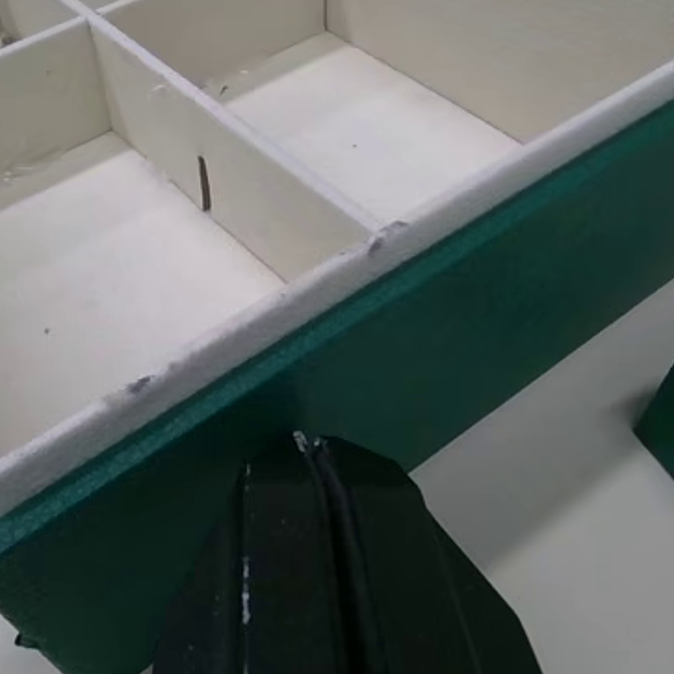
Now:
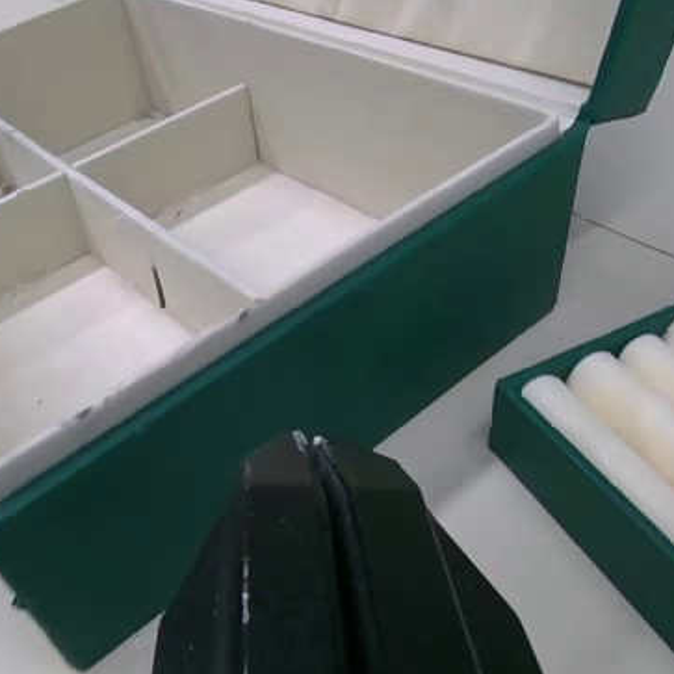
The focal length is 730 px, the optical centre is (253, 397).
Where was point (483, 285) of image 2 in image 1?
[657, 218]
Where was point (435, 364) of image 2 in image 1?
[575, 319]
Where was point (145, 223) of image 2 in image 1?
[198, 98]
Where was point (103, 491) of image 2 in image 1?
[156, 495]
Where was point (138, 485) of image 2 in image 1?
[205, 485]
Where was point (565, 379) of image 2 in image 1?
out of view
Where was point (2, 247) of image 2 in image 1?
[2, 115]
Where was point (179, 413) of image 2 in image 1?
[275, 387]
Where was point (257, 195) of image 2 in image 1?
[324, 74]
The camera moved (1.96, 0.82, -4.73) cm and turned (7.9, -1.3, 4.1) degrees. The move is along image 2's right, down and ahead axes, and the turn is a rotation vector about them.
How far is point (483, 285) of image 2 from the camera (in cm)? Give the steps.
Match in image 1: (657, 218)
Lens distortion: small
Without the rotation = (657, 218) rotated by (-7.9, 1.3, -4.1) degrees = (658, 292)
Disparity in x = 658 − 483 = 175 px
Pixels from centre = 658 − 253 = 405 px
Depth = (focal length × move right − pixels from centre × move ahead) / disparity = (730 × 1.96 − 405 × (-4.73)) / 175 = (1430.8 − (-1915.65)) / 175 = 3346.45 / 175 = 19.1 cm
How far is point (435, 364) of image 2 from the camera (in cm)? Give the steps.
Match in image 1: (575, 319)
Lens distortion: small
Without the rotation = (575, 319) rotated by (-7.9, 1.3, -4.1) degrees = (590, 396)
Disparity in x = 590 − 435 = 155 px
Pixels from centre = 590 − 253 = 337 px
Depth = (focal length × move right − pixels from centre × move ahead) / disparity = (730 × 1.96 − 337 × (-4.73)) / 155 = (1430.8 − (-1594.01)) / 155 = 3024.81 / 155 = 19.5 cm
